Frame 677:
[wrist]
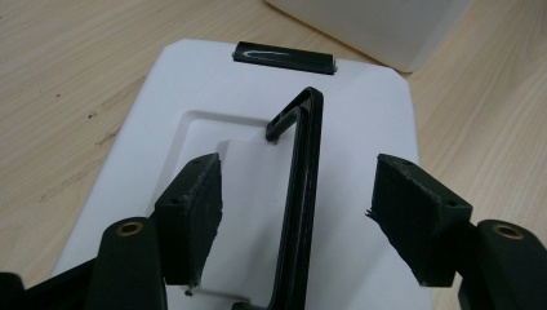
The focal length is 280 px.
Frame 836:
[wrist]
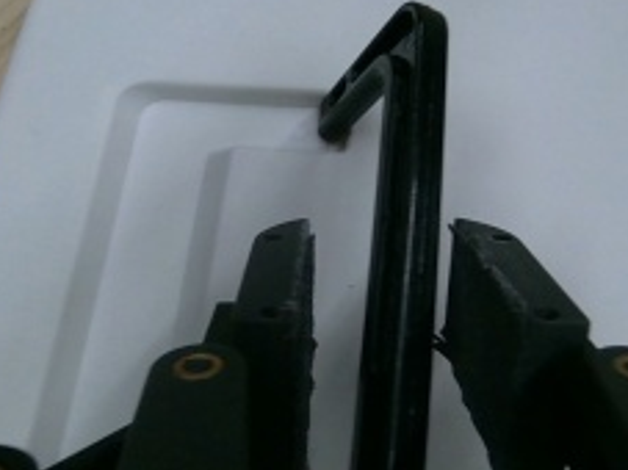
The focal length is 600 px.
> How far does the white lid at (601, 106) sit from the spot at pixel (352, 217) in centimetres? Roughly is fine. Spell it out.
Seven centimetres
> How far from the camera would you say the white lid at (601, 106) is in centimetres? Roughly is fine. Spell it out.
Fourteen centimetres
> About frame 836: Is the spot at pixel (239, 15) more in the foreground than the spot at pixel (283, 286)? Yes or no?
No
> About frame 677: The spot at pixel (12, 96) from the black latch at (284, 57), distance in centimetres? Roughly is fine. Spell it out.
Twenty centimetres
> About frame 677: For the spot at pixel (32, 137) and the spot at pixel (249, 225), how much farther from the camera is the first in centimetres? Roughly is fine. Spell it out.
Four centimetres
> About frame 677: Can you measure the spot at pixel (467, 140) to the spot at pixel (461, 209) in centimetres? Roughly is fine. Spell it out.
Sixteen centimetres
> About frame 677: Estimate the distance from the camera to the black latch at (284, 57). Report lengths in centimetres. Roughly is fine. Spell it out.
Nineteen centimetres
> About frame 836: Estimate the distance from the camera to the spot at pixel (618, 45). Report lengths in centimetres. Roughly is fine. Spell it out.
Fifteen centimetres
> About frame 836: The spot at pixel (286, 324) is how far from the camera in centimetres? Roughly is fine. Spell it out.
Eight centimetres
